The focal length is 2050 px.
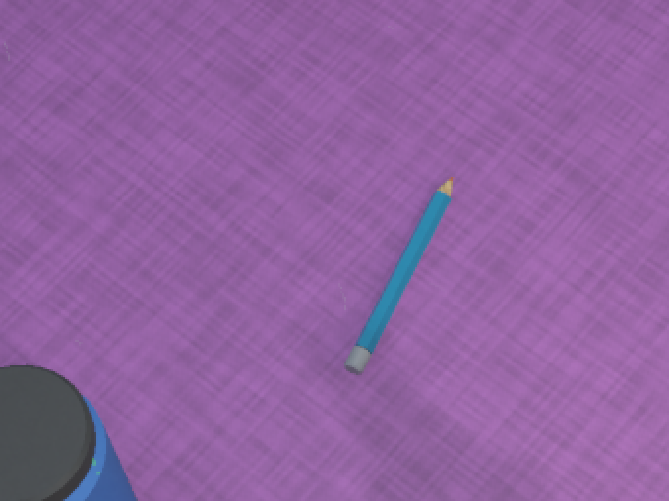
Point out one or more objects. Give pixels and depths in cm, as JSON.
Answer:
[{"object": "jar", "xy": [38, 484], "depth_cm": 82.9}]

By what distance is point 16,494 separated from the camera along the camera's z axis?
0.828 meters

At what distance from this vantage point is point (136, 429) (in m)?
0.964

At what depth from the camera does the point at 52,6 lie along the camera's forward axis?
1091 mm

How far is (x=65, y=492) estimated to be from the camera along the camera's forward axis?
0.835 metres
